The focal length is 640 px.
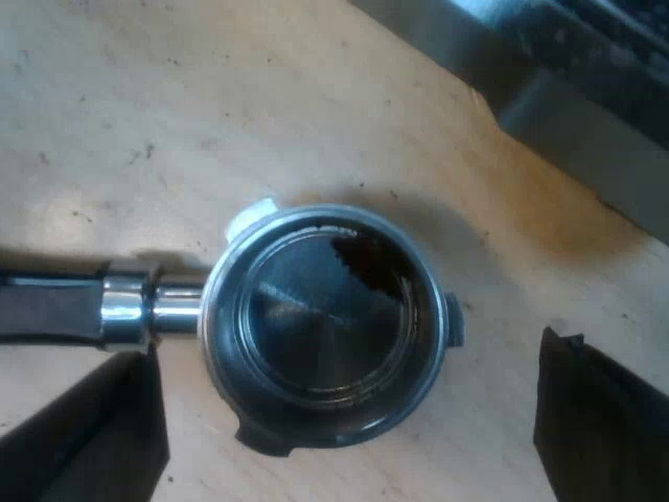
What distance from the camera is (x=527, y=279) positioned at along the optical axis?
0.613 ft

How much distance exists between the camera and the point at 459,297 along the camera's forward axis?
18.9 cm

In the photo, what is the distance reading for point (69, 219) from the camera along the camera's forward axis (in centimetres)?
19.4

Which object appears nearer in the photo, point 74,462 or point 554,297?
point 74,462

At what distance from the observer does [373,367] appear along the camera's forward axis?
6.74 inches

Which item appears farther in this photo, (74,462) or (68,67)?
(68,67)

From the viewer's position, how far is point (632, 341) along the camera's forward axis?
18.6 centimetres

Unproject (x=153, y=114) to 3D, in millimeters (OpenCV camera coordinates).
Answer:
(-56, -44, 190)

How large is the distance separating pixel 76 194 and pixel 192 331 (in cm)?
5.8

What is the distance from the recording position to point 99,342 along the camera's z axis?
0.569ft

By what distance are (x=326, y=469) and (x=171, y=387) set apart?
0.176ft

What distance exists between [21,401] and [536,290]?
161 millimetres

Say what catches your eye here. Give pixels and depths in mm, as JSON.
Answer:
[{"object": "machine", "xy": [584, 95], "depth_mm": 133}]

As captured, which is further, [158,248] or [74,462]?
[158,248]

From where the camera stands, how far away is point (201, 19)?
187 mm

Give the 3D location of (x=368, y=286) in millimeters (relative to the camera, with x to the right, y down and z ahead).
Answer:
(7, 6, 170)

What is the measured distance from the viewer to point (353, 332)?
172mm

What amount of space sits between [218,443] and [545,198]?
123mm
